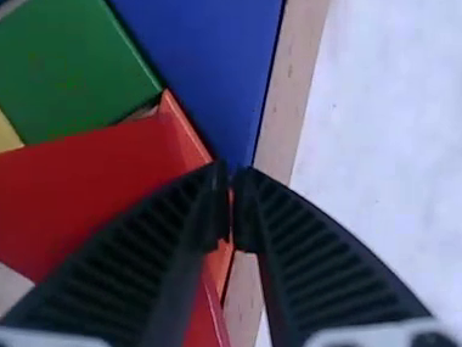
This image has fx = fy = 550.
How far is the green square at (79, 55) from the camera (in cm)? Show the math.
Actual span ≈ 3.5 cm
Edges: (2, 109), (122, 26)
Apparent span = √((122 − 2)² + (109 − 26)²) = 146 px
Depth = focal length × actual span ÷ apparent span = 550 × 3.5 ÷ 146 = 13.2 cm
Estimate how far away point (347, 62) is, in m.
0.140
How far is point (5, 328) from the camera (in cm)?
7.9
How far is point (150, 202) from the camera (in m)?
0.110
